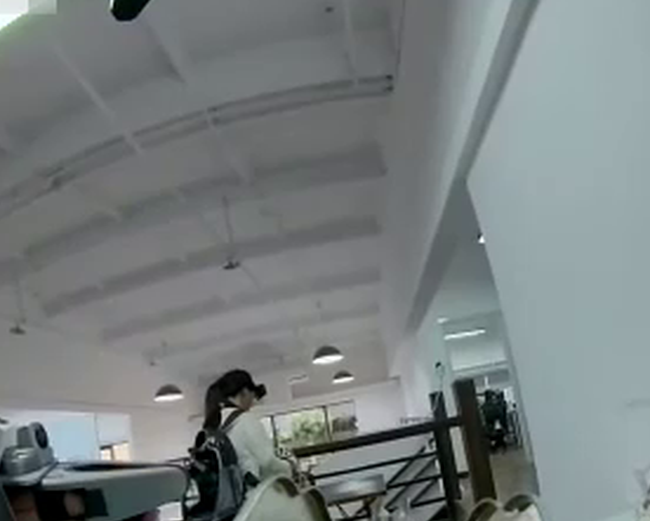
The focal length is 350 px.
Which has the larger depth value, the spot at (540, 437) or the spot at (345, 187)?
Answer: the spot at (345, 187)
what is distance of the spot at (453, 161) to the camera
Answer in m.
Answer: approx. 1.68m
How far away from the viewer does the spot at (516, 135) sit in m?
Answer: approx. 1.14m
